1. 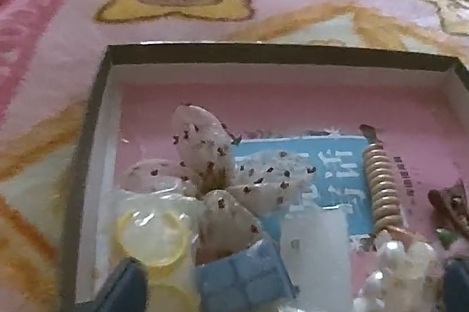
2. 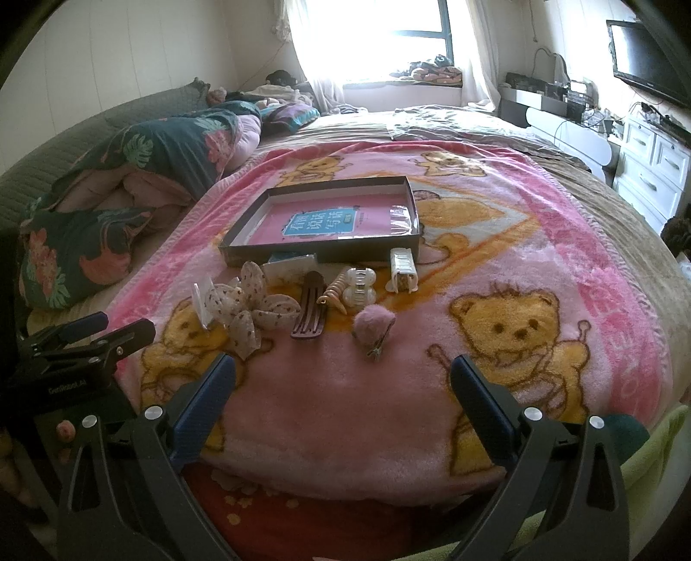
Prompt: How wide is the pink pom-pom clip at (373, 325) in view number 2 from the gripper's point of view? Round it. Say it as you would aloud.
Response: four centimetres

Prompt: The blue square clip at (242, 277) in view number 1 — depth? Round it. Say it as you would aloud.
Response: twenty centimetres

